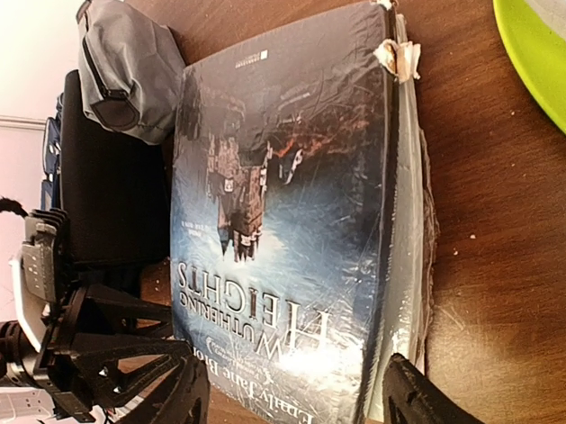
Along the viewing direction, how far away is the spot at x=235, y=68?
I'd say 6.1 inches.
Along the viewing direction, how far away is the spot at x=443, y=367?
I'd say 5.2 inches.
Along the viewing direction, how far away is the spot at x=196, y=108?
I'd say 7.0 inches.
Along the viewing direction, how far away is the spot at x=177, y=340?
I'd say 7.3 inches.
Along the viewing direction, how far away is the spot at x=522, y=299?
I'd say 4.3 inches.
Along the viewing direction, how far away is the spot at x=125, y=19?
I'd say 8.9 inches.
